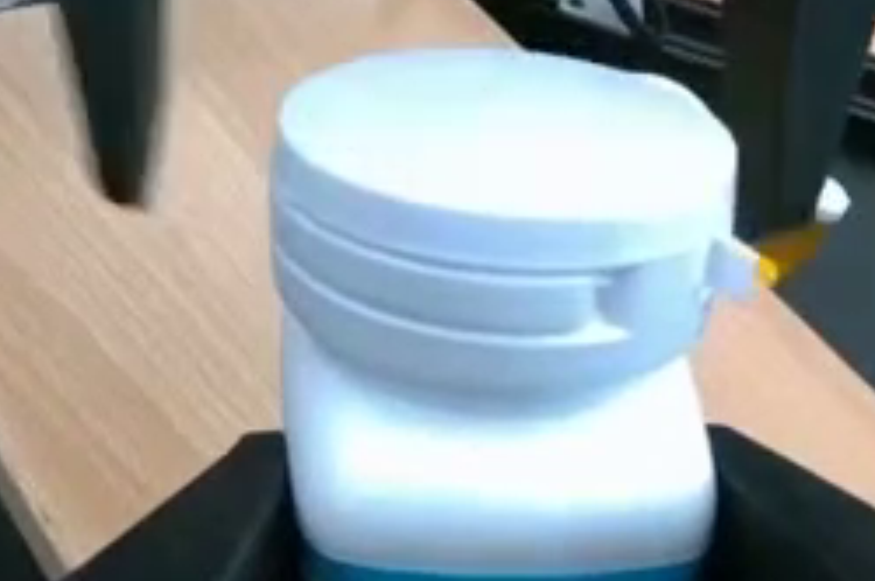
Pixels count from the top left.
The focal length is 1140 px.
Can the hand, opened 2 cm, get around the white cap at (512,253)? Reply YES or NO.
NO.

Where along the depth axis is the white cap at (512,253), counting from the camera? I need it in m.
0.083 m, roughly.

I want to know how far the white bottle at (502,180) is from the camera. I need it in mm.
Maybe 85 mm.

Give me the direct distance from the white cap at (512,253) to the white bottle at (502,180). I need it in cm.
Close to 0.6 cm.

